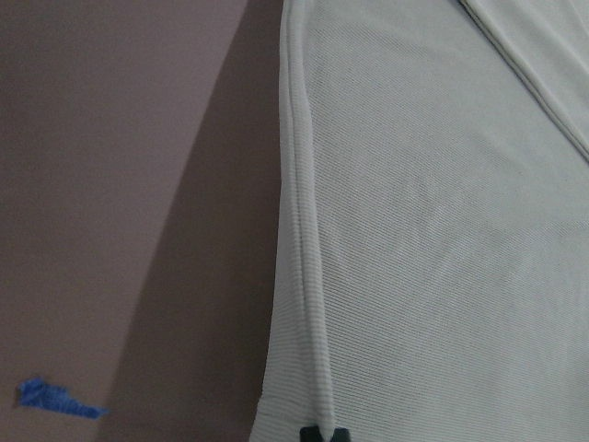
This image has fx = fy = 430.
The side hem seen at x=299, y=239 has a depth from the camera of 19 centimeters.
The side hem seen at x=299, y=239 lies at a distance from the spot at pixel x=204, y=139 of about 9 centimeters.
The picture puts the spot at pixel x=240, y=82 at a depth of 25 centimeters.
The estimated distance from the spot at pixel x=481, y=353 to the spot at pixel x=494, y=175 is 15 centimeters.
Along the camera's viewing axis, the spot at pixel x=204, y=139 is 24 centimeters out.
